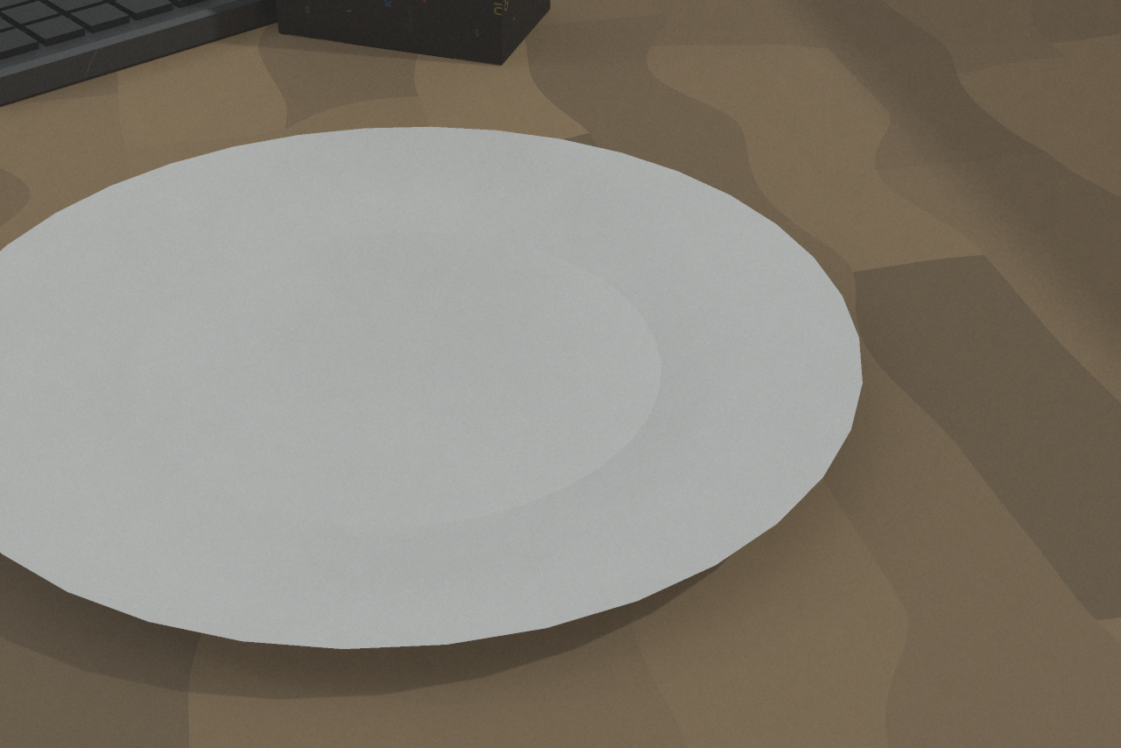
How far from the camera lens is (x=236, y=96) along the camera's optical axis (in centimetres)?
64.5

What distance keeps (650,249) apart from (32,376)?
186 mm

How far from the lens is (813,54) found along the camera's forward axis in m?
0.682

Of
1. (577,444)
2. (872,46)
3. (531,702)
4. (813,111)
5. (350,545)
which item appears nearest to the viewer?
(531,702)

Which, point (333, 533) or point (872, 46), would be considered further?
point (872, 46)

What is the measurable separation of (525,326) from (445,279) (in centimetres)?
3.6

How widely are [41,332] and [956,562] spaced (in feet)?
0.844

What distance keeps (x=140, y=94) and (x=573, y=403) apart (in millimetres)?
258

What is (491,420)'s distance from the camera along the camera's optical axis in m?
0.469

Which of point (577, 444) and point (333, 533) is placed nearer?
point (333, 533)

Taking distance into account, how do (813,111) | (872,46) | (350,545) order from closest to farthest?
(350,545)
(813,111)
(872,46)

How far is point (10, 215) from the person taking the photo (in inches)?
22.38

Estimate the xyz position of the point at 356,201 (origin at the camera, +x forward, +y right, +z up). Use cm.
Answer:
(56.1, -6.5, 5.6)

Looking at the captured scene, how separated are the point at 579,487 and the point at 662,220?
13.1 centimetres

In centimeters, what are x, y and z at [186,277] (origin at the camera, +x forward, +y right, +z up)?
(52.6, -11.3, 2.9)

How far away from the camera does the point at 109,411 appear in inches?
18.41

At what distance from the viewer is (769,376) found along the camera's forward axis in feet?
1.558

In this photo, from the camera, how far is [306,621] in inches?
15.29

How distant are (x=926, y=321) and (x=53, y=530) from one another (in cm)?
25.8

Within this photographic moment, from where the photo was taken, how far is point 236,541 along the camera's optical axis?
41.7cm

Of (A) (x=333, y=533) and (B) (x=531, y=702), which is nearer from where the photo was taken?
(B) (x=531, y=702)

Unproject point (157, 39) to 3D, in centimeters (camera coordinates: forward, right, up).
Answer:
(66.6, -15.4, 12.7)

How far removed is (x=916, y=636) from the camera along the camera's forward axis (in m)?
0.406
